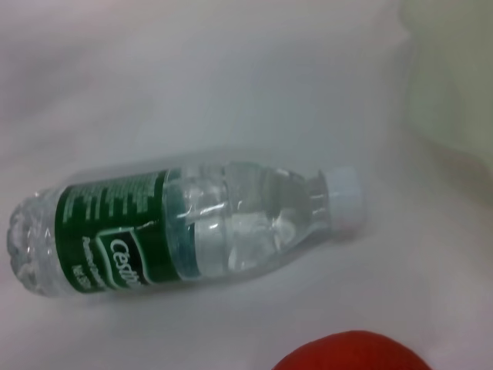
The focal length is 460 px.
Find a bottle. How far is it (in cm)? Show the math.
Position in the image: (204, 221)
Opposite edges: (8, 245), (361, 203)
Apparent span = √((361 − 8)² + (245 − 203)²) = 355 px
Actual span ≈ 17.5 cm
Distance = focal length × actual span / apparent span = 460 × 17.5 / 355 = 22.7 cm
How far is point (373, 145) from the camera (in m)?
0.28
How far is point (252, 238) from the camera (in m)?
0.23
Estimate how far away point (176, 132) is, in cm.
30.6
